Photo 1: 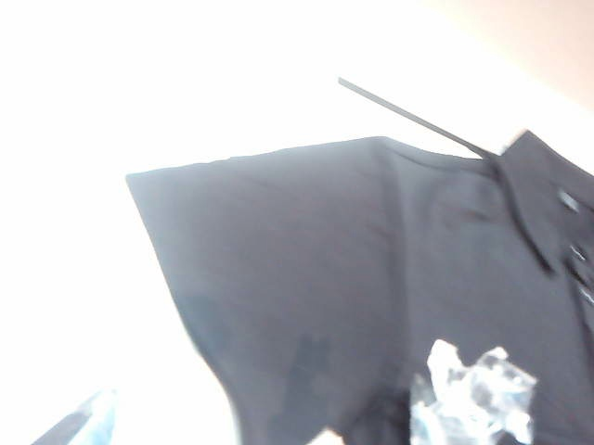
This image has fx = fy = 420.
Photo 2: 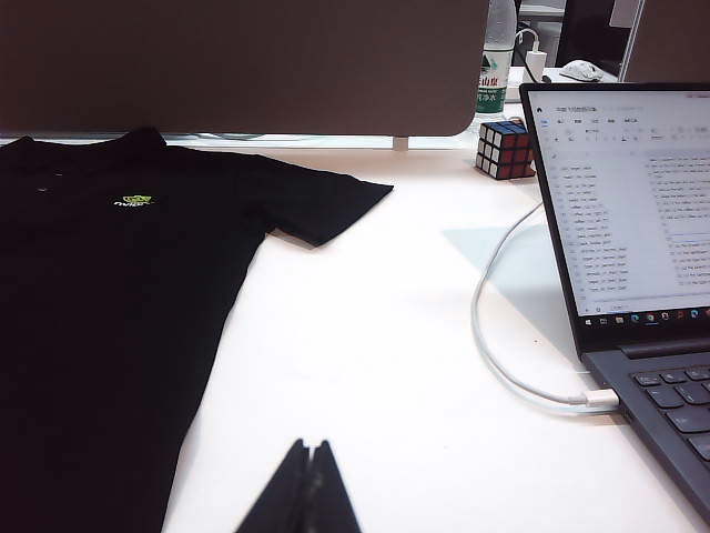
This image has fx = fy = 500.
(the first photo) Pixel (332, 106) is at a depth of 319 mm.
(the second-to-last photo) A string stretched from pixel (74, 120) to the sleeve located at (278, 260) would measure 127 mm.
